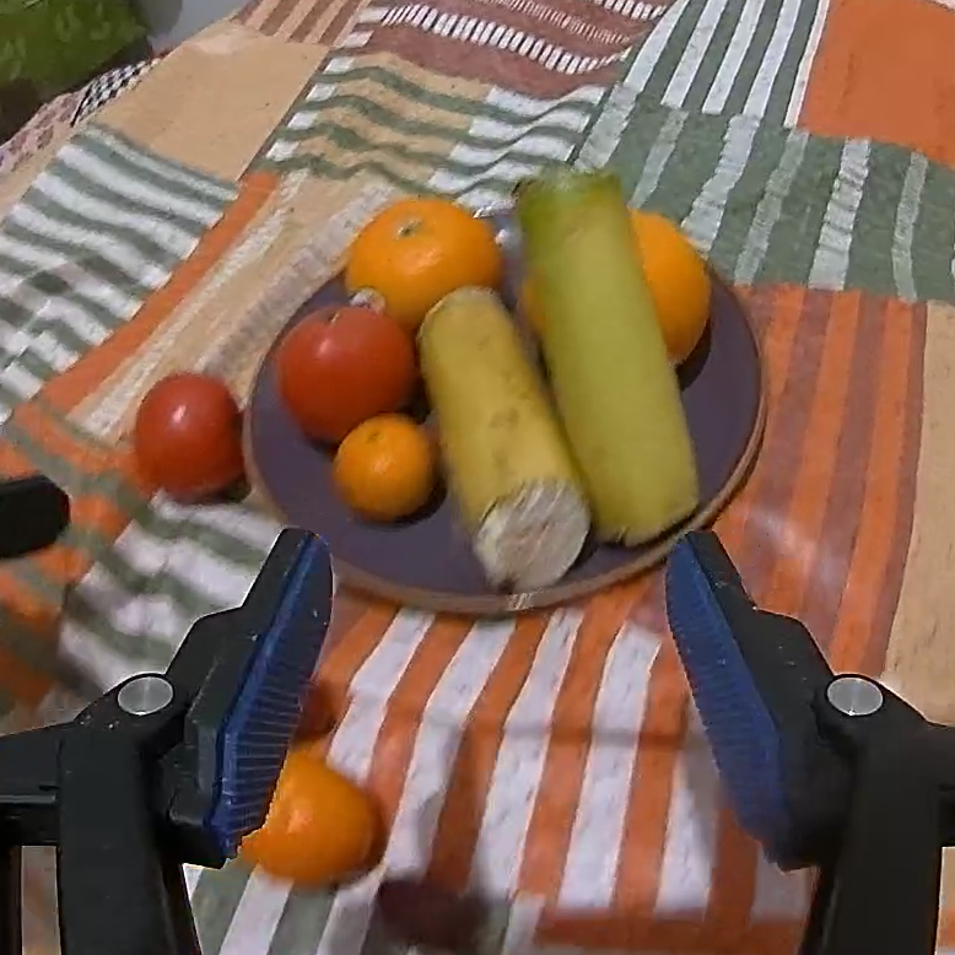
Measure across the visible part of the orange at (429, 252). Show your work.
Real size: about 5.9 cm
Edge pixels: (351, 294), (486, 223)
Size in pixels = sqrt((486 - 351)^2 + (294 - 223)^2) = 153 px
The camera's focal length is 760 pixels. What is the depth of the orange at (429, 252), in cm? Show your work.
Depth = focal length * real size / size in pixels = 760 * 5.9 / 153 = 29.3 cm
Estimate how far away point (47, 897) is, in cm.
14.6
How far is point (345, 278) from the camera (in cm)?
32.8
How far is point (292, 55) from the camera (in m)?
0.465
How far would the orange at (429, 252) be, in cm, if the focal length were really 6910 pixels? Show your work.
Depth = focal length * real size / size in pixels = 6910 * 5.9 / 153 = 266.5 cm
